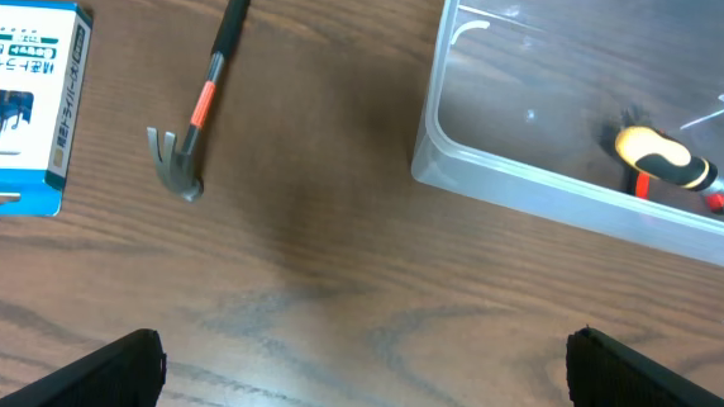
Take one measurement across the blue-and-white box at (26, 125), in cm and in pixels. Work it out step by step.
Real size ≈ 15.0 cm
Opposite edges: (26, 0), (26, 214)
Size in pixels = 214 - 0 = 214 px
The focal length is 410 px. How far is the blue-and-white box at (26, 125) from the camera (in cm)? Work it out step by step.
Distance = focal length × real size / size in pixels = 410 × 15.0 / 214 = 28.7 cm
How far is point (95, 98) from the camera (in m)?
0.30
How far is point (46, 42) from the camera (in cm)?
27.9
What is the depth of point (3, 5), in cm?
28.2
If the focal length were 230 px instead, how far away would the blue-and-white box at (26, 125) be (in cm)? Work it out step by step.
Distance = focal length × real size / size in pixels = 230 × 15.0 / 214 = 16.1 cm
